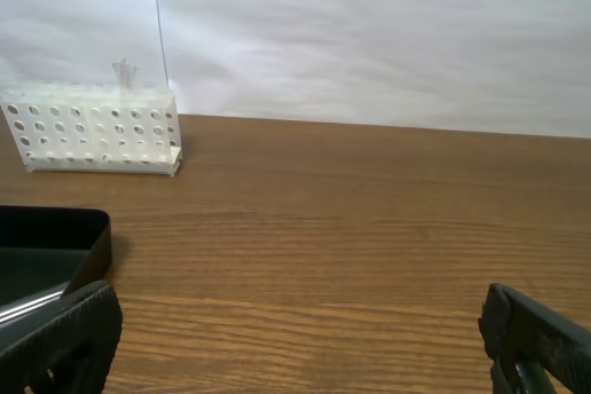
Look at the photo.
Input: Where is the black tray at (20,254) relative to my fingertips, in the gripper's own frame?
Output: left 10.1 inches, down 5.3 inches, forward 7.5 inches
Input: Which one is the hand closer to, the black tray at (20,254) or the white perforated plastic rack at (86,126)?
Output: black tray
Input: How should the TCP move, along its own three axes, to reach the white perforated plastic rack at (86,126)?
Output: left 10.0 inches, down 2.6 inches, forward 13.4 inches
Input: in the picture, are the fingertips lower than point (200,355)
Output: no
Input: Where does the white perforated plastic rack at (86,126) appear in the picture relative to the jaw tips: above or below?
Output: above
